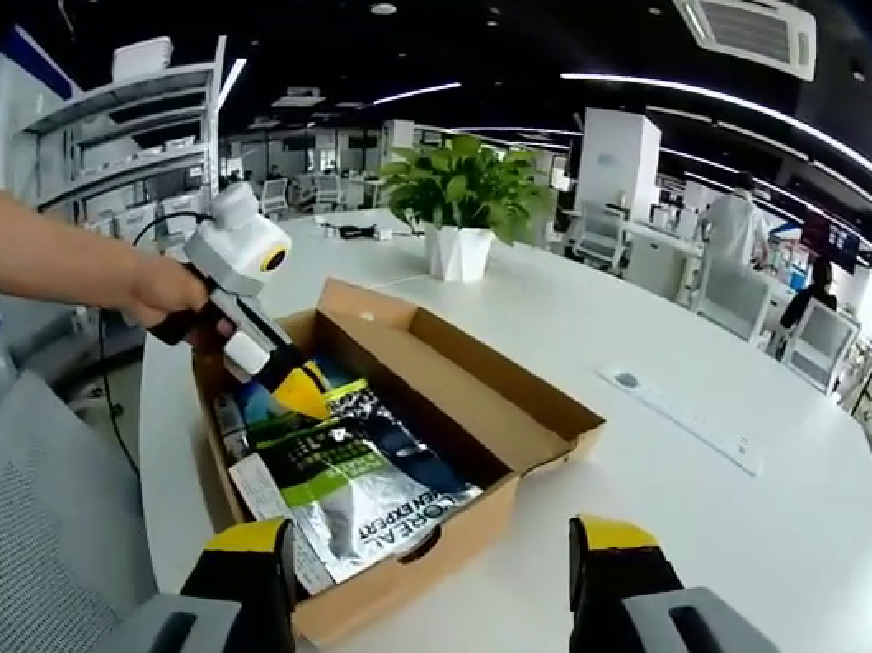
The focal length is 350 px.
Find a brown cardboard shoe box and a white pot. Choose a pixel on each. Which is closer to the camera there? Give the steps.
Brown cardboard shoe box: at (482, 441), depth ≈ 22.4 cm
White pot: at (455, 251), depth ≈ 70.9 cm
Depths: 22.4 < 70.9
Closer: brown cardboard shoe box
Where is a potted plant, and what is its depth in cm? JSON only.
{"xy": [473, 195], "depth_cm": 63.1}
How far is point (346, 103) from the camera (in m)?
4.965
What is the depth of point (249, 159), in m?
5.138
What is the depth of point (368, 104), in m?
5.057
